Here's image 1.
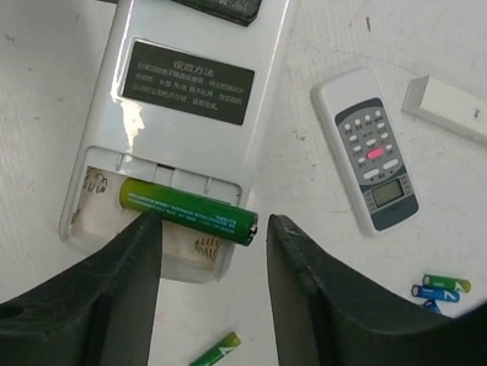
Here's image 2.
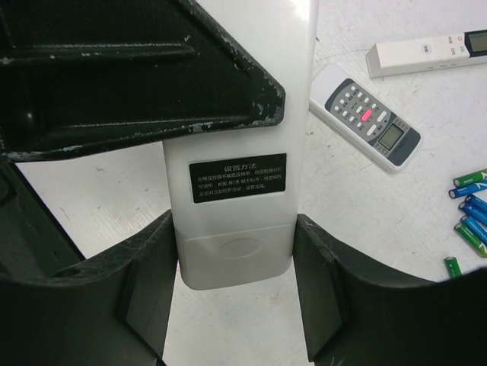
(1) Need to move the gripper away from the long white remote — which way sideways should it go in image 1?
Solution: left
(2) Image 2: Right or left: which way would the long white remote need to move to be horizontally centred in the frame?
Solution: left
